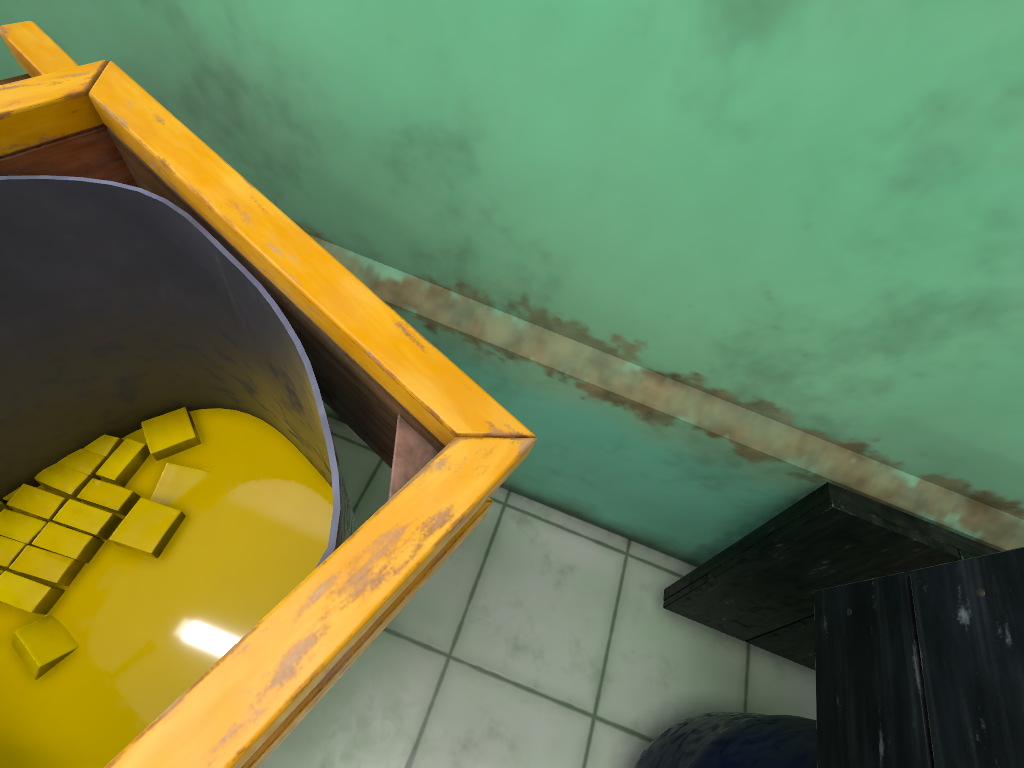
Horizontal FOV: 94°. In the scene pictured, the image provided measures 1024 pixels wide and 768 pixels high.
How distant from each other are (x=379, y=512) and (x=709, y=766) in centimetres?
67.8

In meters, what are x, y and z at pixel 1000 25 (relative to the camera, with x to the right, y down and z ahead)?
(0.293, -0.215, 0.288)

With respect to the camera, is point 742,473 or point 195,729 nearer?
point 195,729

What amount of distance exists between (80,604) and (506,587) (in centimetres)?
64.6

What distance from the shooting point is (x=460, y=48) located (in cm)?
39.8

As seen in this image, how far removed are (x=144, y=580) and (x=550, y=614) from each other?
0.67 meters

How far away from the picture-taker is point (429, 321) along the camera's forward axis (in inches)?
25.99

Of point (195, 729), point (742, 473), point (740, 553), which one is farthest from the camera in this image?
point (740, 553)

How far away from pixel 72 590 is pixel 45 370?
0.23 metres

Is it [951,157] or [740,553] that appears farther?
[740,553]

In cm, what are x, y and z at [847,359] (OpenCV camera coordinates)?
(36.1, -2.6, 51.6)

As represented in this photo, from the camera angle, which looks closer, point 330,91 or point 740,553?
point 330,91

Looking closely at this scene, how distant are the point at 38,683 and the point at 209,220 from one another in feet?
1.55

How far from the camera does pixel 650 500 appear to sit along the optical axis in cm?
86.4

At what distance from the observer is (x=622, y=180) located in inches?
17.39

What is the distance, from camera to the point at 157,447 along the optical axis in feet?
1.85

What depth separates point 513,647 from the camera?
2.914ft

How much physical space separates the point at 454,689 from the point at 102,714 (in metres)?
0.53

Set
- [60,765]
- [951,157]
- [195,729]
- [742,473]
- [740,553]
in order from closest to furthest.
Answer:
[195,729], [951,157], [60,765], [742,473], [740,553]

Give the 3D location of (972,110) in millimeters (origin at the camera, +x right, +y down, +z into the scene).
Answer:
(310, -184, 322)

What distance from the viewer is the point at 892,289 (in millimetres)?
438

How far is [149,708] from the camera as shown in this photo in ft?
1.50

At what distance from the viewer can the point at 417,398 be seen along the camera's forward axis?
287 mm
